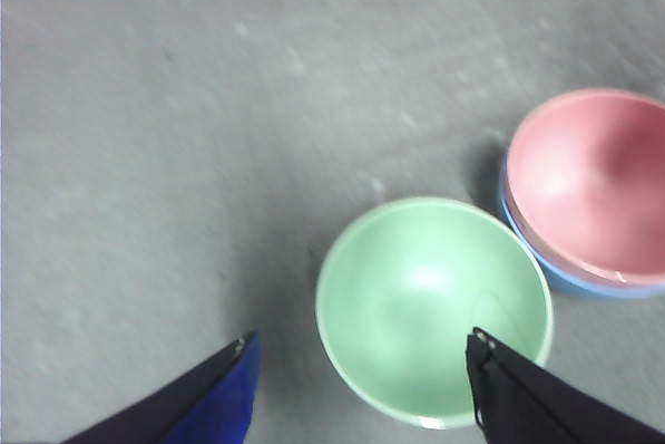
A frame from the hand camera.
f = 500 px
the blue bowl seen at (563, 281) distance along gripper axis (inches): 7.9
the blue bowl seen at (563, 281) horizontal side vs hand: right
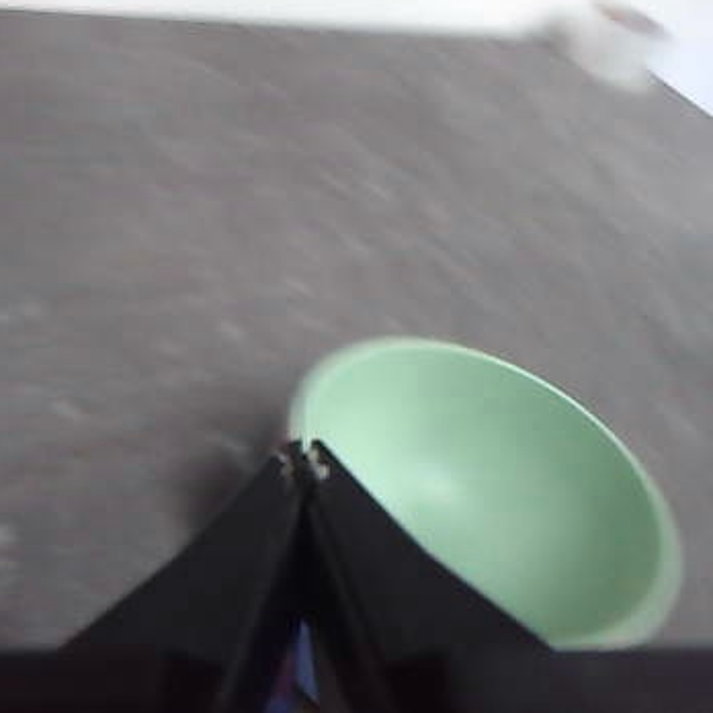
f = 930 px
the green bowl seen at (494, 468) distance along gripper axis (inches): 10.2
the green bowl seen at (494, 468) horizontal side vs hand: right
